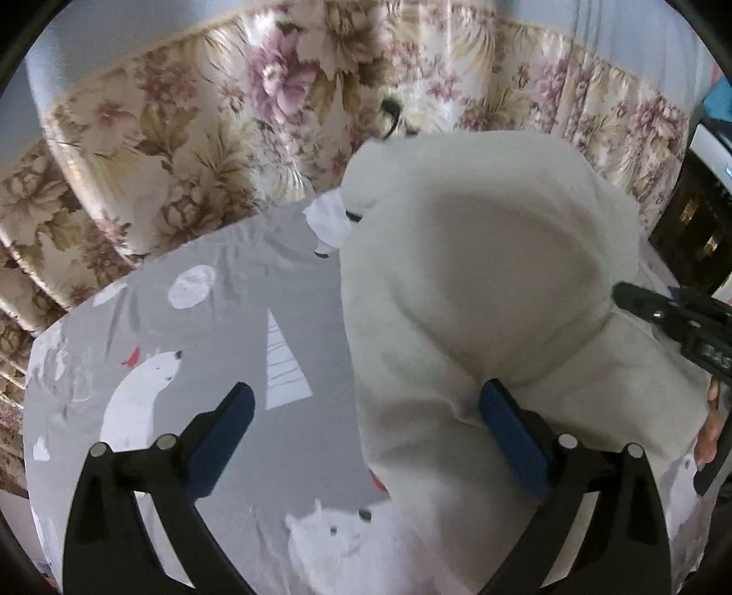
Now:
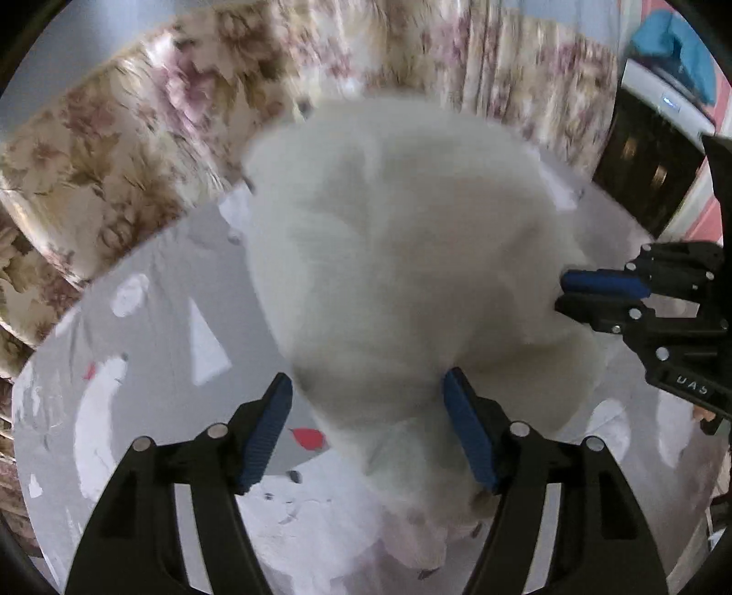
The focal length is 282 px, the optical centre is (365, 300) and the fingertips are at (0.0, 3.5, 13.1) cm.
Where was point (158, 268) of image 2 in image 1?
[229, 266]
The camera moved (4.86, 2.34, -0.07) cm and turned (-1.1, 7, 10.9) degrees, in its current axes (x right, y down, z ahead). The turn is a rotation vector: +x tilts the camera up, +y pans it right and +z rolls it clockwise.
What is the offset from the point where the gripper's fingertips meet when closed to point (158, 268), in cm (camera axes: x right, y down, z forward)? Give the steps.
Match in image 1: (229, 266)
Lens distortion: too large to triangulate
Estimated depth ≈ 24.0 cm
Right of the camera ≈ -22.0 cm
Down from the camera ≈ -3.4 cm
From the fingertips = (right, down, depth) - fingertips = (-22.0, -3.4, 24.0) - (0.0, 3.5, 13.1) = (-22.0, -6.9, 10.9) cm
Between the fingers? no
